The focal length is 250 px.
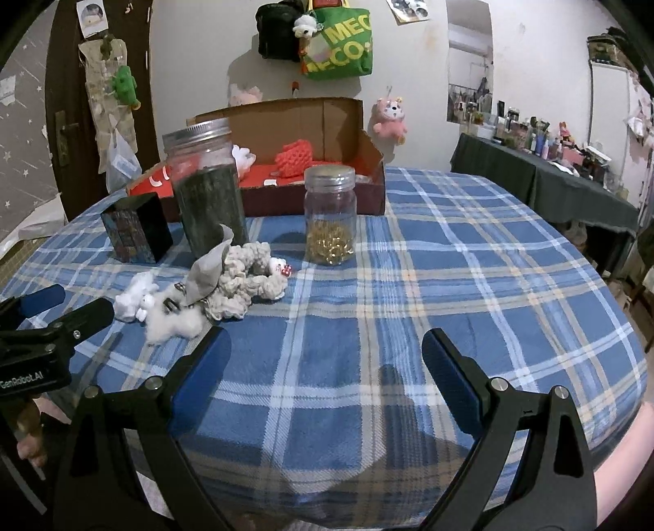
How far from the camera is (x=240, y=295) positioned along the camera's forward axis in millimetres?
169

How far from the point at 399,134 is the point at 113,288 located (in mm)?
1296

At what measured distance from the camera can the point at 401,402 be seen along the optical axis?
0.113 m

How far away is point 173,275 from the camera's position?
20.5 centimetres

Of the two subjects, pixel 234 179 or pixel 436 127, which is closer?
pixel 234 179

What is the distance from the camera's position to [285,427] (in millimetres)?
104

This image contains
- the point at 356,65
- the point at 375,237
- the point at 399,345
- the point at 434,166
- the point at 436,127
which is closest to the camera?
the point at 399,345

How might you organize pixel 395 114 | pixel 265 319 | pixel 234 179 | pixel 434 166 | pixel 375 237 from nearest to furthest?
pixel 265 319 < pixel 234 179 < pixel 375 237 < pixel 395 114 < pixel 434 166

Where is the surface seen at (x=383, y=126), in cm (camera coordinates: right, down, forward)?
(29.3, -67.3, 111.1)

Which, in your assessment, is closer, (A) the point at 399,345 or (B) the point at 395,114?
(A) the point at 399,345

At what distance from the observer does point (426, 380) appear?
0.123 meters

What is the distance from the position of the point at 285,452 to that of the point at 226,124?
21.3 centimetres

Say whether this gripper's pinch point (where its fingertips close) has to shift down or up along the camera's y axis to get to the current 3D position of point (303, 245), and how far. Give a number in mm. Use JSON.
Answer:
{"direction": "up", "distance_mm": 51}

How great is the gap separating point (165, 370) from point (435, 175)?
0.516 metres

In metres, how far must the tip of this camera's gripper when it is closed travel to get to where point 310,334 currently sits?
0.031

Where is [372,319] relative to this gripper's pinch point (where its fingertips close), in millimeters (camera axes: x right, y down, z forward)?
(31, 3, 36)

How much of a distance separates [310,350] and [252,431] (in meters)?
0.061

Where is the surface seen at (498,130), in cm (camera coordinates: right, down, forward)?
(93.4, -69.7, 98.2)

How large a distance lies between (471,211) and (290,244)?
0.255m

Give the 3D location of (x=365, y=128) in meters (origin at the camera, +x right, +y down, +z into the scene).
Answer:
(0.216, -0.706, 1.206)

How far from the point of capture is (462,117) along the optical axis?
109.5 cm

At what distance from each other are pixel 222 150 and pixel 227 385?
0.534 feet

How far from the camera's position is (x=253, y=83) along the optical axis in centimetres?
107.5

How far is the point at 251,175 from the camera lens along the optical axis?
0.445 m

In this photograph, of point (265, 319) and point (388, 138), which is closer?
point (265, 319)

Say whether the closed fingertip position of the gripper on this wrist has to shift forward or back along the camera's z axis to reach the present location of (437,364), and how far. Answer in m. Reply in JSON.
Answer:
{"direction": "back", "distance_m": 0.038}

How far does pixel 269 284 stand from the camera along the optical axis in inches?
6.93
